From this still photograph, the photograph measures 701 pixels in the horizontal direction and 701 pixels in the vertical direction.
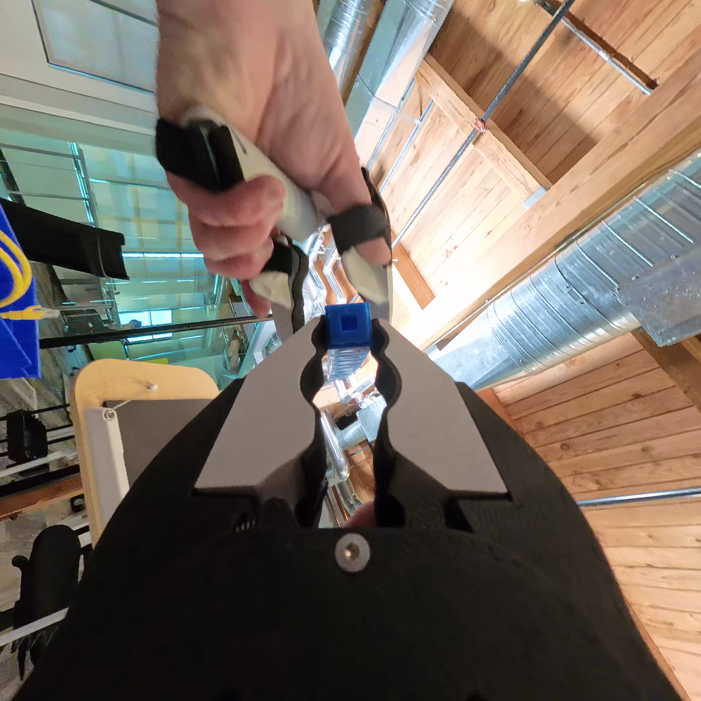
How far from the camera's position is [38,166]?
374.5cm

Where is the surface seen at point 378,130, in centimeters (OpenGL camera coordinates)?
(24.7, 197.1, -263.1)

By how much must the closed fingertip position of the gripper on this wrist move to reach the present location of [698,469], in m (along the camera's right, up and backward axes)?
(2.060, -0.718, -1.587)

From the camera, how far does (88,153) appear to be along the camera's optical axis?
3999mm

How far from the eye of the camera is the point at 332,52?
2.567 metres

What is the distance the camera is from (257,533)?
52 millimetres

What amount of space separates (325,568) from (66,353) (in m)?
6.428

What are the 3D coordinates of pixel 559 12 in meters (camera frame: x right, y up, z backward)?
(1.077, 1.740, -1.513)

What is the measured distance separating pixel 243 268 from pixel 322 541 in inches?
6.43

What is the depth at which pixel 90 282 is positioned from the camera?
16.328ft

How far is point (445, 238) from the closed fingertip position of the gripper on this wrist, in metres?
2.965

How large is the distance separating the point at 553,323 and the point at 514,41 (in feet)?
7.117

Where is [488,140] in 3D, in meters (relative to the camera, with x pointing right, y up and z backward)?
(0.959, 1.464, -2.046)

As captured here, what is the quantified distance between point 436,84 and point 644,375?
255.0cm

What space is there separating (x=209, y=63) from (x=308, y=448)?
0.168 m

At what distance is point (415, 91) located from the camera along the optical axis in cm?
272.6

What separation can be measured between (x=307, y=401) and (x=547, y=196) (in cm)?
206.6

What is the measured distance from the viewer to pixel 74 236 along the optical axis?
94.1 centimetres

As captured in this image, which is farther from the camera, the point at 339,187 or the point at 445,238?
the point at 445,238

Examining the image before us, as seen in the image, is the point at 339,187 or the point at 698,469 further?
the point at 698,469

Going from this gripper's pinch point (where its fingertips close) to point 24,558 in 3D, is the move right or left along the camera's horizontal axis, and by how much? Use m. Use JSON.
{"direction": "left", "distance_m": 1.400}

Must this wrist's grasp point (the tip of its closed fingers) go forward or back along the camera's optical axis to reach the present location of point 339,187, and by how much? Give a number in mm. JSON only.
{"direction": "forward", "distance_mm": 24}

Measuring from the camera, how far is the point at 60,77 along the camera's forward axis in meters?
3.452

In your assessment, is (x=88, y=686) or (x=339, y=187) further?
(x=339, y=187)

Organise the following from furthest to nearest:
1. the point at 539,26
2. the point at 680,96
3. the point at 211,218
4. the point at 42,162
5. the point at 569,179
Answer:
the point at 42,162 → the point at 539,26 → the point at 569,179 → the point at 680,96 → the point at 211,218

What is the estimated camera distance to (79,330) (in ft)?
13.849

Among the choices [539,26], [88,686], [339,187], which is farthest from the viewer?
[539,26]
